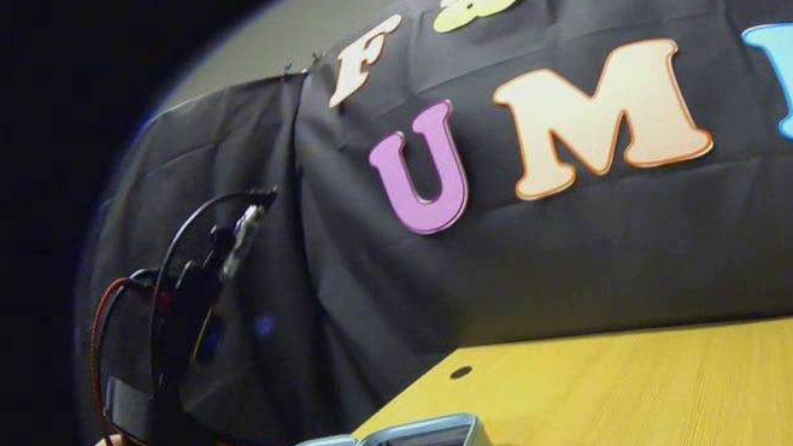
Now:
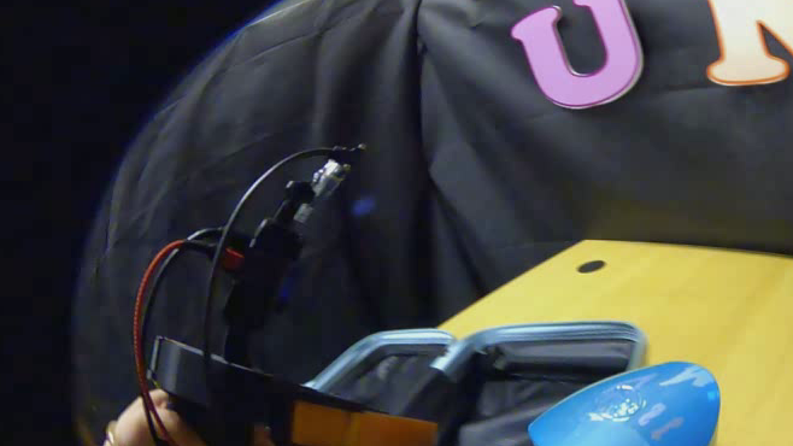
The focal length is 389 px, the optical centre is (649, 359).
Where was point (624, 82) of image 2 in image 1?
[457, 208]
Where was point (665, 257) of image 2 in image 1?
[516, 352]
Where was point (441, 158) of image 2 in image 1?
[326, 283]
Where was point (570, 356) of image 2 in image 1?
[437, 442]
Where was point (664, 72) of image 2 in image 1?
[485, 193]
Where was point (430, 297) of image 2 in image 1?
[339, 414]
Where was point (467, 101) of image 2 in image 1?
[340, 225]
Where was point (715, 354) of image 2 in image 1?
[546, 425]
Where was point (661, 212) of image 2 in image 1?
[505, 315]
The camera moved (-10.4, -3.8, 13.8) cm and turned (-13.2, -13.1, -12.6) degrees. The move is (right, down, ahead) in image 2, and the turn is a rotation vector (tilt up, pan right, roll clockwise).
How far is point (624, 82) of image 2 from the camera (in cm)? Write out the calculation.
Same point in image 1: (457, 208)
Lens distortion: too large to triangulate
Depth ~ 50.9 cm
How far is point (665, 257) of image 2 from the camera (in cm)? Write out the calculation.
Same point in image 1: (516, 352)
Lens distortion: too large to triangulate
Depth ~ 72.2 cm
